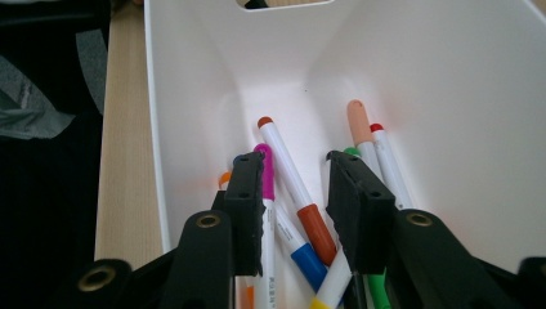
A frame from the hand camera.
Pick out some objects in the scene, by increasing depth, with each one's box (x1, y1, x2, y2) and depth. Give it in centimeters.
- white plastic bin: [146, 0, 546, 272]; 18.3 cm
- marker pen: [309, 247, 352, 309]; 18.3 cm
- marker pen: [322, 147, 367, 309]; 18.7 cm
- marker pen: [276, 207, 327, 292]; 20.0 cm
- marker pen: [258, 117, 336, 265]; 21.3 cm
- marker pen: [371, 124, 413, 210]; 23.1 cm
- marker pen: [348, 99, 382, 182]; 24.5 cm

